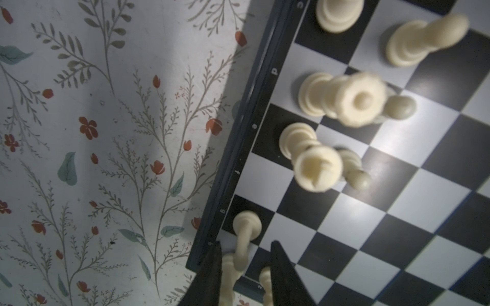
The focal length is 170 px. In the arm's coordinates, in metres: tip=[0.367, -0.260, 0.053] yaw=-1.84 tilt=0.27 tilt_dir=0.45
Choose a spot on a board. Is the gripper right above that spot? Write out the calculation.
Board: pixel (392, 244)
Going straight down, the gripper lands at: (243, 252)
Error right in the picture ≈ 0.084 m
Error up in the picture ≈ -0.001 m
Picture right, in the arm's axes = (cos(yaw), sin(yaw)) = (cos(-1.84), sin(-1.84)) = (-0.266, -0.964)
Picture up, in the arm's axes = (-sin(yaw), cos(yaw)) = (0.964, -0.266)
Move = error right · picture right + error up · picture up = 0.084 · (-0.266, -0.964) + (-0.001) · (0.964, -0.266) = (-0.023, -0.081) m
Goal = tip + move = (0.367, -0.260) + (-0.023, -0.081) = (0.344, -0.341) m
Length of the move = √((-0.023)² + (-0.081)²) = 0.084 m
Lined up (within 0.02 m)? 0.084 ≥ 0.02, so no
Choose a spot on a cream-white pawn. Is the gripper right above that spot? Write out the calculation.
Cream-white pawn: pixel (419, 37)
Going straight down, the gripper lands at: (243, 252)
Error right in the picture ≈ 0.064 m
Error up in the picture ≈ 0.095 m
Picture right, in the arm's axes = (cos(yaw), sin(yaw)) = (cos(-1.84), sin(-1.84)) = (-0.266, -0.964)
Picture up, in the arm's axes = (-sin(yaw), cos(yaw)) = (0.964, -0.266)
Move = error right · picture right + error up · picture up = 0.064 · (-0.266, -0.964) + 0.095 · (0.964, -0.266) = (0.075, -0.087) m
Goal = tip + move = (0.367, -0.260) + (0.075, -0.087) = (0.442, -0.347) m
Length of the move = √(0.075² + (-0.087)²) = 0.115 m
Lined up (within 0.02 m)? 0.115 ≥ 0.02, so no
